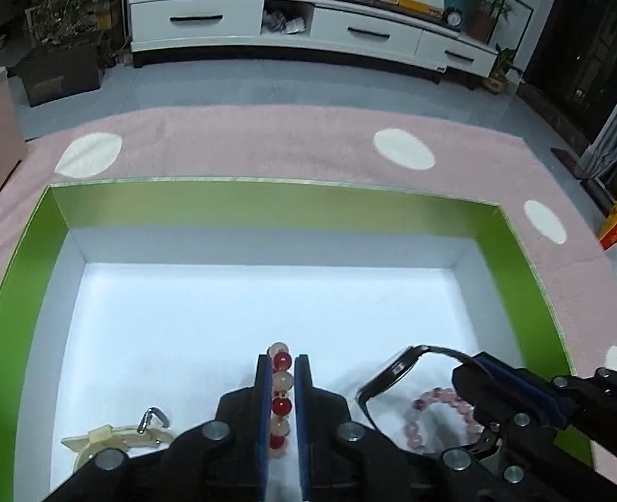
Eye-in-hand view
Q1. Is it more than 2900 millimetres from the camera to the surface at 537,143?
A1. No

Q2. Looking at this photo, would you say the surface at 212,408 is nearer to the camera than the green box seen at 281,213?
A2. Yes

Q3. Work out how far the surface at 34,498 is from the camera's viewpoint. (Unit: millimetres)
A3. Depth: 91 millimetres.

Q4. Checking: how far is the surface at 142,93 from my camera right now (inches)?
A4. 47.1 inches.

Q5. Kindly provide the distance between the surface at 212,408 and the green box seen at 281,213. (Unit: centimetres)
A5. Close to 11.2 centimetres.

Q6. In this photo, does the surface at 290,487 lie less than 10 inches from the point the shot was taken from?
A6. Yes

